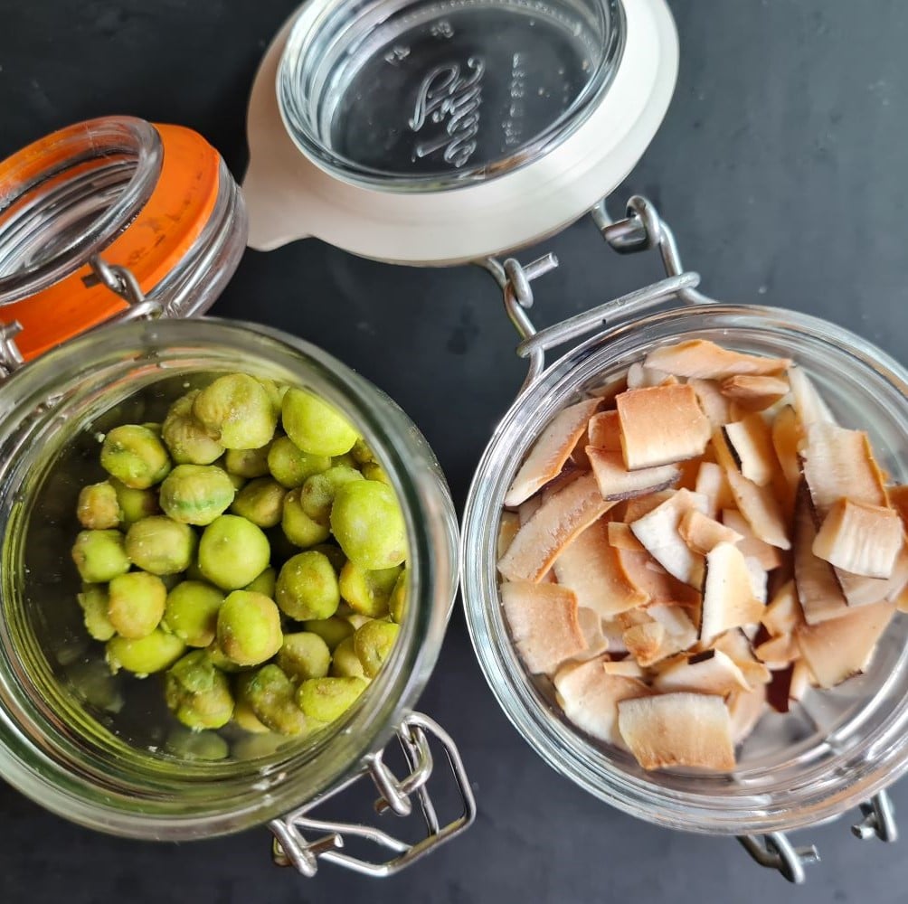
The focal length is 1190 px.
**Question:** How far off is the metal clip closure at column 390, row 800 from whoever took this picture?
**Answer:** 21.3cm

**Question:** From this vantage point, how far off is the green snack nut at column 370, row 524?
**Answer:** 21.0cm

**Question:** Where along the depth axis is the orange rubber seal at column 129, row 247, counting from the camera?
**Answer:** 23.2cm

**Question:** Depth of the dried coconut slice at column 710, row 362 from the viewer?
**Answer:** 23.3cm

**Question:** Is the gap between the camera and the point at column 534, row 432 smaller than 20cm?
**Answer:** no

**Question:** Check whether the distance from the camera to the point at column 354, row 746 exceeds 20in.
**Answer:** no

